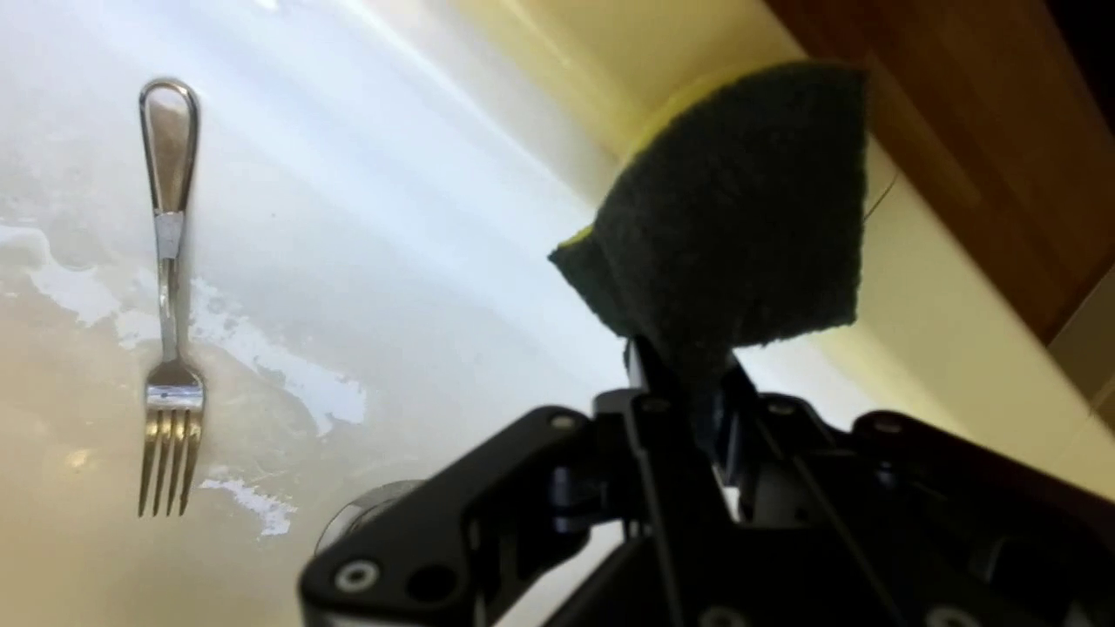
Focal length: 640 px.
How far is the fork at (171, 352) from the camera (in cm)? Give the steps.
Actual size: about 22.9 cm
Edges: (171, 513), (173, 79)
Size in pixels = sqrt((173 - 171)^2 + (513 - 79)^2) = 434 px
Distance = focal length * actual size / size in pixels = 640 * 22.9 / 434 = 33.8 cm
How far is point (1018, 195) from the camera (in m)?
1.349
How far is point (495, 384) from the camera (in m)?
0.387
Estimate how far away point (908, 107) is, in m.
1.204
